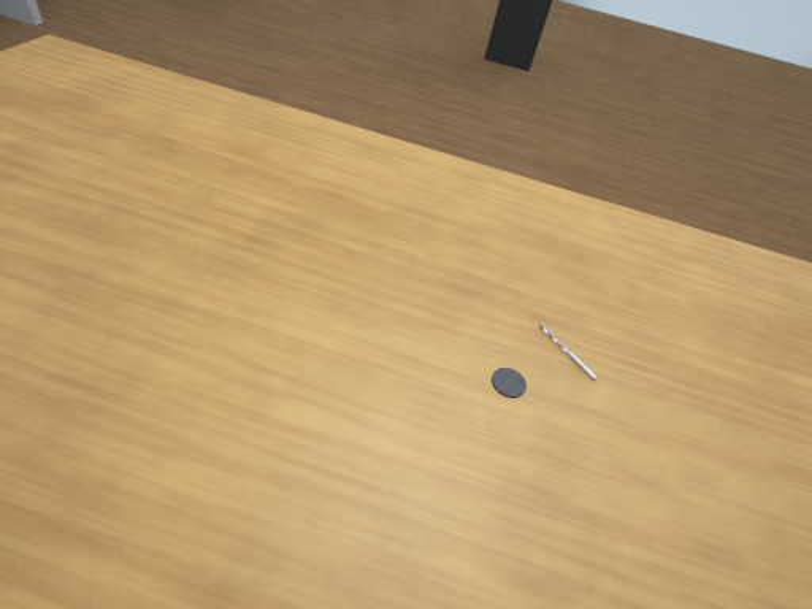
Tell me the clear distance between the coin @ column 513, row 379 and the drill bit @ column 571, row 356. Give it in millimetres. 43
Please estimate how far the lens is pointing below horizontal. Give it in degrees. 45
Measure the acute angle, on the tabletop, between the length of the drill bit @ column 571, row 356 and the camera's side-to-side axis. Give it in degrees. 56
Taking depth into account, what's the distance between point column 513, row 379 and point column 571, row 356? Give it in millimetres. 52
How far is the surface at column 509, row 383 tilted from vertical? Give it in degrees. 90
